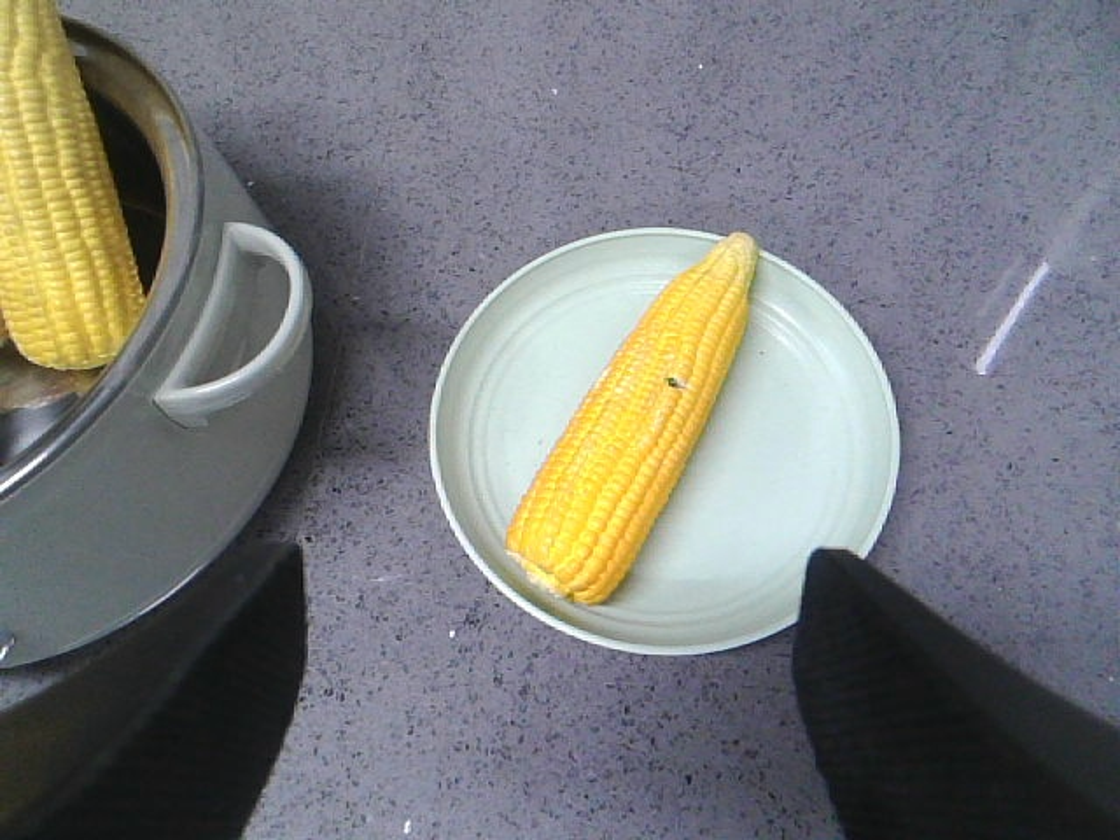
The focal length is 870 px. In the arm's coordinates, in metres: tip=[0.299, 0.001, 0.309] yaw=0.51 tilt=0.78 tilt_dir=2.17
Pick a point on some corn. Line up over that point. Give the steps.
Corn: at (592, 503)
Spot straight below the gripper: (596, 715)
Gap right in the picture ≈ 0.000 m
Gap up in the picture ≈ 0.072 m
Picture right, in the arm's axes = (cos(yaw), sin(yaw)) = (cos(0.51), sin(0.51)) = (0.873, 0.488)
Picture up, in the arm's axes = (-sin(yaw), cos(yaw)) = (-0.488, 0.873)
Move = gap right × picture right + gap up × picture up = 0.000 × (0.873, 0.488) + 0.072 × (-0.488, 0.873) = (-0.035, 0.063) m
Goal = tip + move = (0.299, 0.001) + (-0.035, 0.063) = (0.264, 0.064) m
Distance to move = √((-0.035)² + 0.063²) = 0.072 m
Lined up already (within 0.02 m)? 0.072 ≥ 0.02, so no
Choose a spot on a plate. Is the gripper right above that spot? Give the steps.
Plate: at (791, 471)
Spot straight below the gripper: (596, 715)
Gap right in the picture ≈ 0.083 m
Gap up in the picture ≈ 0.098 m
Picture right, in the arm's axes = (cos(yaw), sin(yaw)) = (cos(0.51), sin(0.51)) = (0.873, 0.488)
Picture up, in the arm's axes = (-sin(yaw), cos(yaw)) = (-0.488, 0.873)
Move = gap right × picture right + gap up × picture up = 0.083 × (0.873, 0.488) + 0.098 × (-0.488, 0.873) = (0.025, 0.126) m
Goal = tip + move = (0.299, 0.001) + (0.025, 0.126) = (0.324, 0.127) m
Distance to move = √(0.025² + 0.126²) = 0.128 m
Lined up (within 0.02 m)? 0.128 ≥ 0.02, so no
